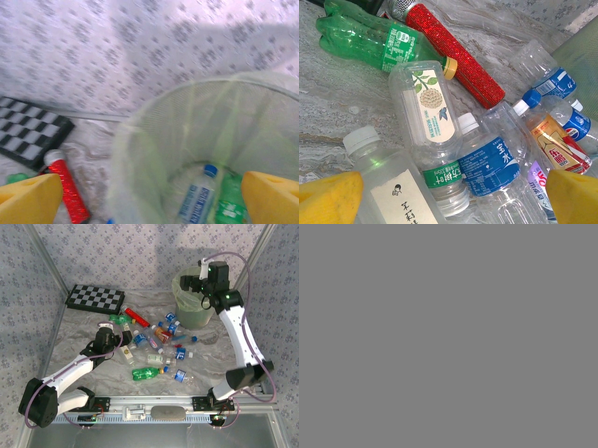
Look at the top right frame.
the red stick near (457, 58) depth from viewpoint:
26.6 cm
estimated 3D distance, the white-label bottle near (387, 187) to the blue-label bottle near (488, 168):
10.0 cm
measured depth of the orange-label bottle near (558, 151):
25.7 cm
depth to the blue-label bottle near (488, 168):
19.0 cm
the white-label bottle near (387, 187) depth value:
14.3 cm
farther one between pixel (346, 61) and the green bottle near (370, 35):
pixel (346, 61)
